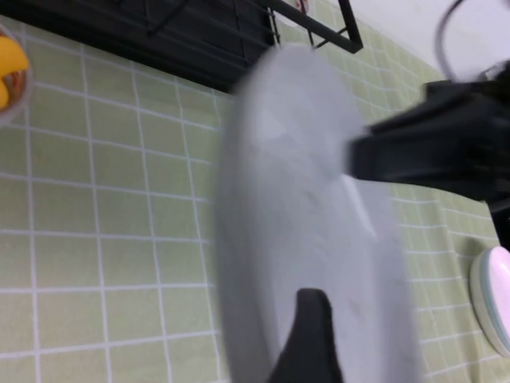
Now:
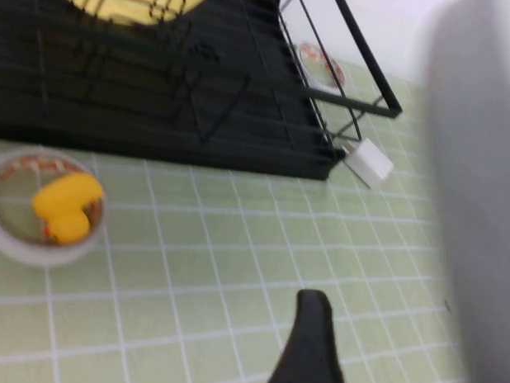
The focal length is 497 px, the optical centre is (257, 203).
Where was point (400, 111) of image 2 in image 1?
[361, 47]
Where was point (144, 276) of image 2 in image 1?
[66, 167]
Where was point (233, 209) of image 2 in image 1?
[173, 116]
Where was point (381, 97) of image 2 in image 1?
[345, 29]
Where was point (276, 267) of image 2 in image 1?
[209, 183]
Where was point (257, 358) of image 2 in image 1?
[177, 269]
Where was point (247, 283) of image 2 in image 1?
[178, 194]
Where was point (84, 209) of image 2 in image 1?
[5, 79]
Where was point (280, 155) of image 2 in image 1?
[231, 69]
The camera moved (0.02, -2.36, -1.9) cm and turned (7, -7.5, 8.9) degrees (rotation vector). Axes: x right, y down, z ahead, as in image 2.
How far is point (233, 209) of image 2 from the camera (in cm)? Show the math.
Same point in image 1: (173, 116)
Lens distortion: small
Without the rotation = (173, 116) rotated by (-7, 7.5, -8.9) degrees = (232, 187)
Parallax in y = 187 - 209 = -22 px
Pixels from centre = 187 - 203 = -16 px
Depth = (focal length * move down - pixels from centre * move ahead) / parallax = (497 * (-2.36) - (-16) * (-1.9)) / (-22) = (-1172.92 - 30.4) / (-22) = -1203.32 / (-22) = 54.7 cm
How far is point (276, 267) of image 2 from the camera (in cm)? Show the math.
Same point in image 1: (209, 183)
Lens distortion: small
Without the rotation = (209, 183) rotated by (-7, 7.5, -8.9) degrees = (276, 246)
Parallax in y = 246 - 267 = -21 px
Pixels from centre = 246 - 203 = 43 px
Depth = (focal length * move down - pixels from centre * move ahead) / parallax = (497 * (-2.36) - 43 * (-1.9)) / (-21) = (-1172.92 - (-81.7)) / (-21) = -1091.22 / (-21) = 52.0 cm
